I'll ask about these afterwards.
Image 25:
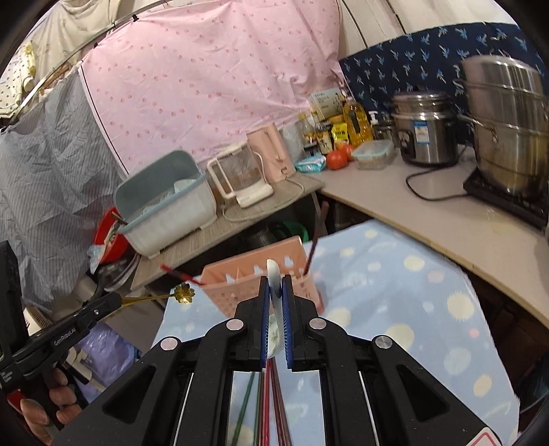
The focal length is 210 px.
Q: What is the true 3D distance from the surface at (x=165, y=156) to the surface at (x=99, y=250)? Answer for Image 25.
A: It's about 21.3 inches.
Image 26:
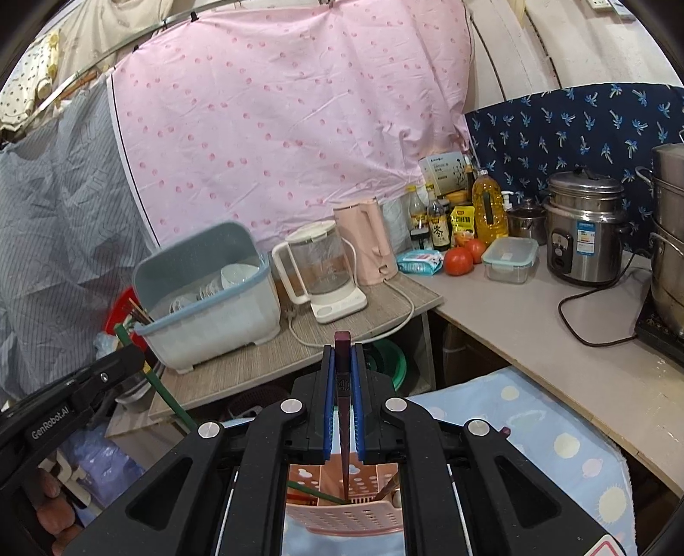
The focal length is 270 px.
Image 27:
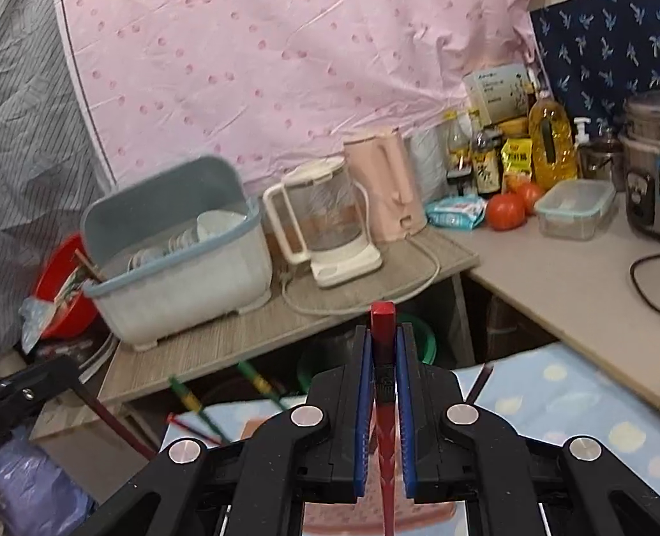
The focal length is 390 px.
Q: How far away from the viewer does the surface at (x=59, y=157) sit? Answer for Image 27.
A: Around 32.0 inches.
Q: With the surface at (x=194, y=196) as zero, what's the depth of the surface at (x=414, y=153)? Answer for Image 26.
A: 9.6 inches behind.
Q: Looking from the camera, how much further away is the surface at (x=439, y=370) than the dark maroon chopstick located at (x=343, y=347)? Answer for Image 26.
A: Roughly 28.8 inches.
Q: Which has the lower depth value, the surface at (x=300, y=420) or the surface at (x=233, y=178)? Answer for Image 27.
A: The surface at (x=300, y=420), I think.
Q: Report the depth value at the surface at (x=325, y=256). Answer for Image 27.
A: Depth: 32.1 inches.
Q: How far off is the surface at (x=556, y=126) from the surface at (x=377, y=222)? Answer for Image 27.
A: approx 18.8 inches
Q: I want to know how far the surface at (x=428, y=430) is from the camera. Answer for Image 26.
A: Roughly 2.5 inches.
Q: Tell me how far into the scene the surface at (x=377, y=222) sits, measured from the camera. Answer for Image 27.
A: Estimated at 34.5 inches.
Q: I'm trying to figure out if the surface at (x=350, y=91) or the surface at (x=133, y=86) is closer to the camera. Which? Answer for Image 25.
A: The surface at (x=133, y=86) is the nearer one.
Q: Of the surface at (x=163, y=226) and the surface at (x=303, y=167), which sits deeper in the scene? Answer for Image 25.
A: It would be the surface at (x=303, y=167).
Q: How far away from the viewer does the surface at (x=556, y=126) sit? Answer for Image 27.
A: Roughly 29.7 inches from the viewpoint.
